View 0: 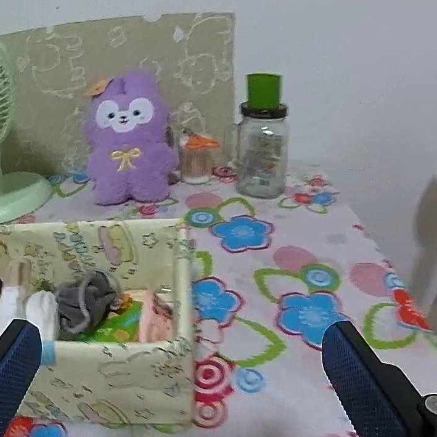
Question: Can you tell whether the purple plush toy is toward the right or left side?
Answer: Left

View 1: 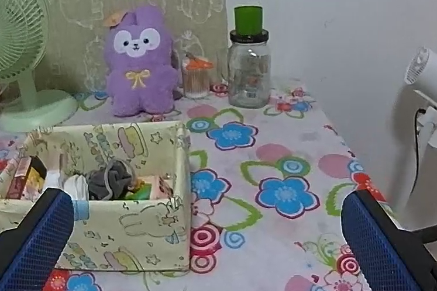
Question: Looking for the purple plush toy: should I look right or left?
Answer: Left

